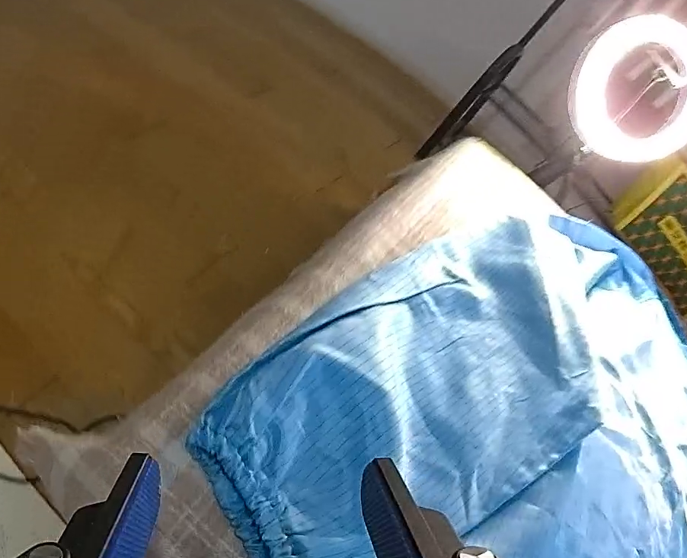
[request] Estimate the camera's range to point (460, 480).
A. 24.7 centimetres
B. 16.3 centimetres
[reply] A.
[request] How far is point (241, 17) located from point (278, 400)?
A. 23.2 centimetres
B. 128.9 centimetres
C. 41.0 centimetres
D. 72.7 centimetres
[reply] B.
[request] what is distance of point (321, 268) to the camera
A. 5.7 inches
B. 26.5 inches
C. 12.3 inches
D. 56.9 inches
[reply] C.
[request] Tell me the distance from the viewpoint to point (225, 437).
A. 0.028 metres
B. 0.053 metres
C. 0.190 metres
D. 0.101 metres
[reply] C.
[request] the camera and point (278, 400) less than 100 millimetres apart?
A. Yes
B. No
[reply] B.
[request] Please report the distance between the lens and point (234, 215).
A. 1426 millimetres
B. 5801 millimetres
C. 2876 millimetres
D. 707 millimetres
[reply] D.
